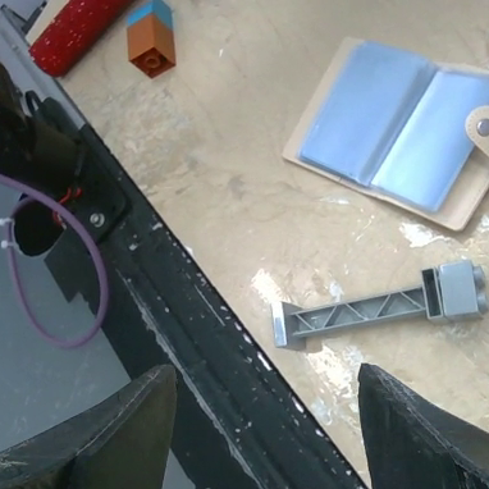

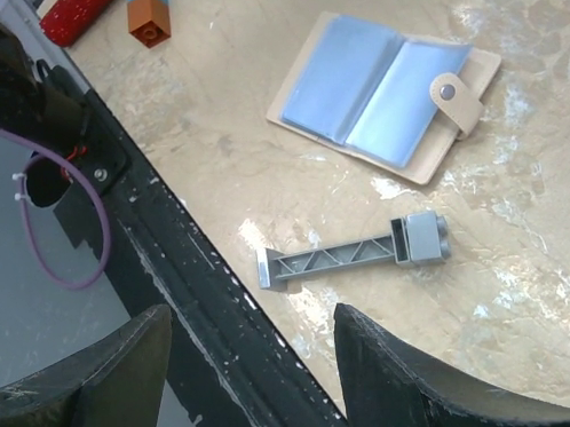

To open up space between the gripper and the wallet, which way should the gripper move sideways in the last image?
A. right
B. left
B. left
